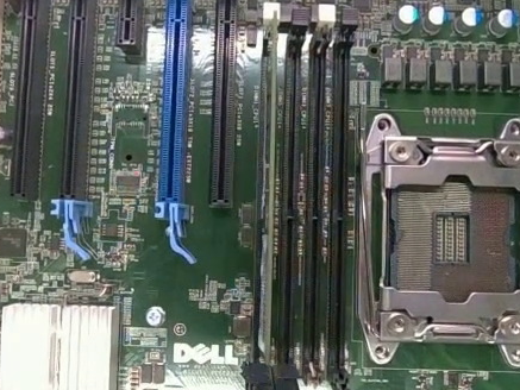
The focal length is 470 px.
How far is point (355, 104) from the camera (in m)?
0.199
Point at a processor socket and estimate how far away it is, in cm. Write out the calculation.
Pixel: (458, 277)
Edges: (457, 341), (462, 139)
Apparent size = sqrt((462 - 457)^2 + (341 - 139)^2) = 202 px
Real size ≈ 8.2 cm
Distance = focal length * real size / apparent size = 470 * 8.2 / 202 = 19.1 cm
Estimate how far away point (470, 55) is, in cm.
20.0
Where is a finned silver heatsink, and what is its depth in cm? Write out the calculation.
Pixel: (60, 351)
Edges: (0, 358), (116, 362)
Apparent size = sqrt((116 - 0)^2 + (362 - 358)^2) = 116 px
Real size ≈ 4.5 cm
Distance = focal length * real size / apparent size = 470 * 4.5 / 116 = 18.2 cm
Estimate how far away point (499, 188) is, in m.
0.190
